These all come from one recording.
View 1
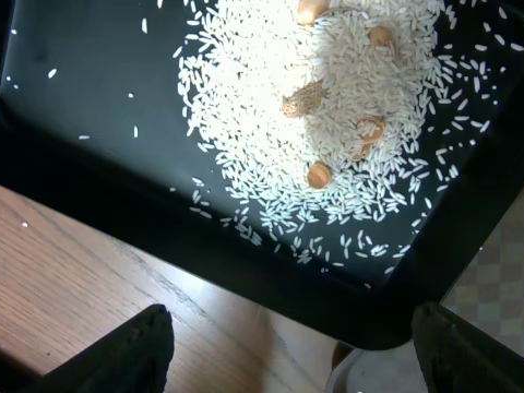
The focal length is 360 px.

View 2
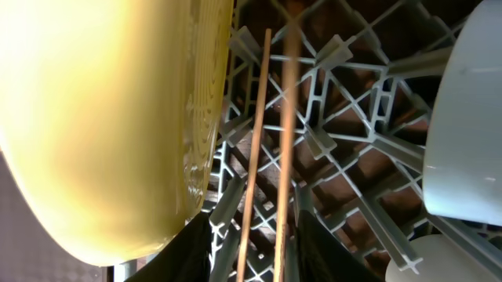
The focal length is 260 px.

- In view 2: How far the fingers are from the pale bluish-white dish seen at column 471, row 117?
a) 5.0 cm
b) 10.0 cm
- b
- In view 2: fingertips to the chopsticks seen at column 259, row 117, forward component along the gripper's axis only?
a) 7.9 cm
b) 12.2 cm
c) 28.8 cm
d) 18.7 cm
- b
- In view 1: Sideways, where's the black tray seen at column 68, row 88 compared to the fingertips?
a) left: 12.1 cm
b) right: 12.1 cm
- a
